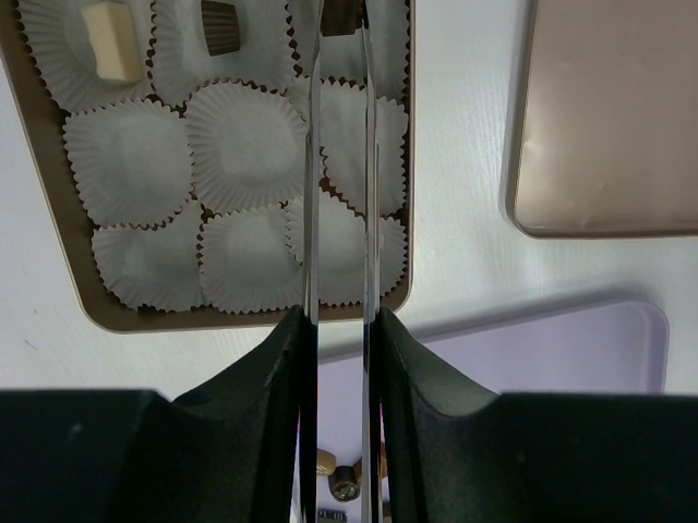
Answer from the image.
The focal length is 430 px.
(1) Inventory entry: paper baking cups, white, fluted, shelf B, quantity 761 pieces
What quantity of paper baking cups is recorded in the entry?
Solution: 761 pieces
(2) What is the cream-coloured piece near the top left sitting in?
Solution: A white paper liner
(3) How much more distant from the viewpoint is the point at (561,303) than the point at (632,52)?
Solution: Roughly 2.4 in farther from the camera.
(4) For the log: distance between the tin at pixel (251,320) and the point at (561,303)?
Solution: Approximately 8.6 in.
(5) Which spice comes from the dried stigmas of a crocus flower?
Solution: Saffron
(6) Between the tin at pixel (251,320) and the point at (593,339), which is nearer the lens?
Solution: The closer one is the tin at pixel (251,320).
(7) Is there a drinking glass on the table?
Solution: No, there is no drinking glass in view.
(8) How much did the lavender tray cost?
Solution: The photo can't tell us what the tray cost.
